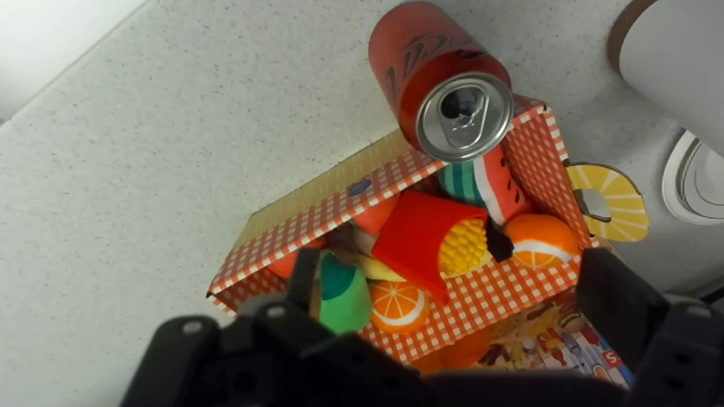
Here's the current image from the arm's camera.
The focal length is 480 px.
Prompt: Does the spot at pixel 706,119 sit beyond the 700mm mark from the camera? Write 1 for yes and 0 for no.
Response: 0

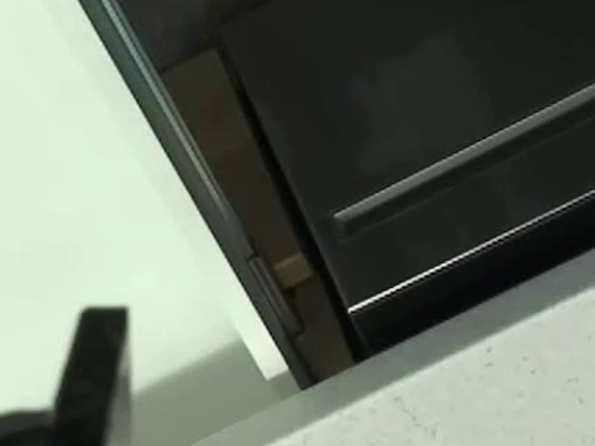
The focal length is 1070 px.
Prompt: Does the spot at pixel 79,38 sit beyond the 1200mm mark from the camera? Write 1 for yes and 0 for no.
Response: 0

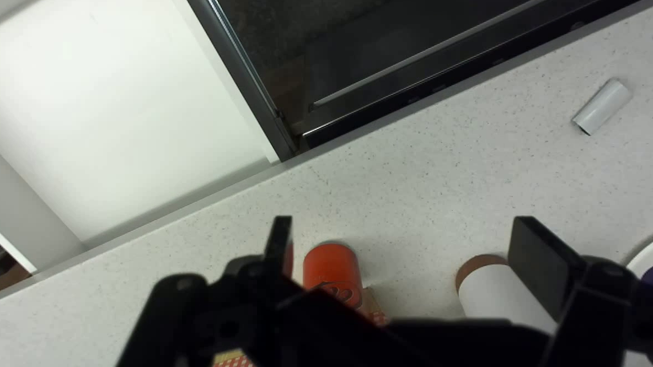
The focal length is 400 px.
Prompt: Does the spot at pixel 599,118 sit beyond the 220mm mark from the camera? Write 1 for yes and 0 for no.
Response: 1

